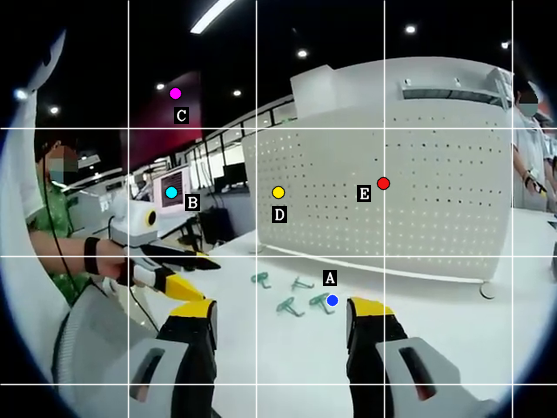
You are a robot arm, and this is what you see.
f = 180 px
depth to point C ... 57 centimetres
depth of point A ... 33 centimetres
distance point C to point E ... 85 centimetres
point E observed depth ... 33 centimetres
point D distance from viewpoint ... 52 centimetres
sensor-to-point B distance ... 80 centimetres
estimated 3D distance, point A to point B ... 86 centimetres
